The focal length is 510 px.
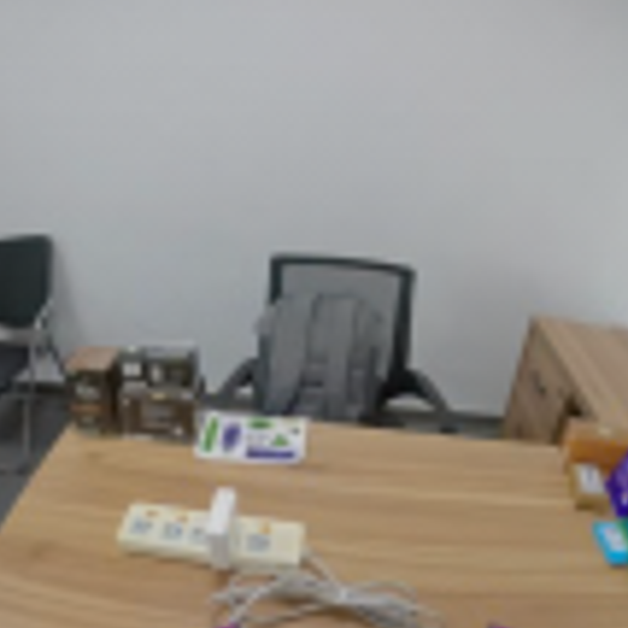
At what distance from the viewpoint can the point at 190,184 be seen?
1.868 m

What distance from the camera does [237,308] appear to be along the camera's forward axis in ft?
6.681

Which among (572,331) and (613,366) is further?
(572,331)

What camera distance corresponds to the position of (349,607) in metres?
0.579

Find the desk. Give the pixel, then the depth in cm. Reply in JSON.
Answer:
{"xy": [419, 548], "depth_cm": 68.0}

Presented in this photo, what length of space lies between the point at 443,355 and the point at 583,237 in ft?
2.500

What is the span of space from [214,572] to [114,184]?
5.427ft

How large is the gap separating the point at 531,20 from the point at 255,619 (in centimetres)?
198.6

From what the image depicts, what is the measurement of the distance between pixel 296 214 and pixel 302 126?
334mm

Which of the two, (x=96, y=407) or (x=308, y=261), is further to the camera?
(x=308, y=261)

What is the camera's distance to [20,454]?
1.848 metres

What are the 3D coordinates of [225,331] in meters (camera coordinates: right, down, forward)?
(-0.357, 0.062, 2.078)

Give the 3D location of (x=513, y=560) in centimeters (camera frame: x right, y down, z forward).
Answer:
(29.7, 35.8, 65.9)

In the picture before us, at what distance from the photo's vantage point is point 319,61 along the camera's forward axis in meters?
1.678

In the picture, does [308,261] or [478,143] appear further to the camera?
[478,143]

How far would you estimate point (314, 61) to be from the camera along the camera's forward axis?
168.0cm

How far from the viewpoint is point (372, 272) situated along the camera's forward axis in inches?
57.50

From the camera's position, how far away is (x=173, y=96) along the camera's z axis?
5.725 feet
